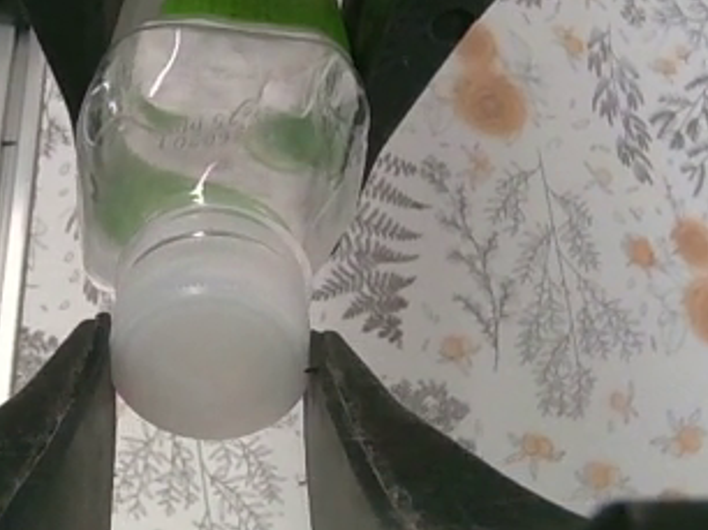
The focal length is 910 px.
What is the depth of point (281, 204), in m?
0.163
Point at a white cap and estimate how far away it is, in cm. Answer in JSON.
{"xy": [209, 346], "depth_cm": 13.7}
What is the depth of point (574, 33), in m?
0.565
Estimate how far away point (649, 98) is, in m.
0.557
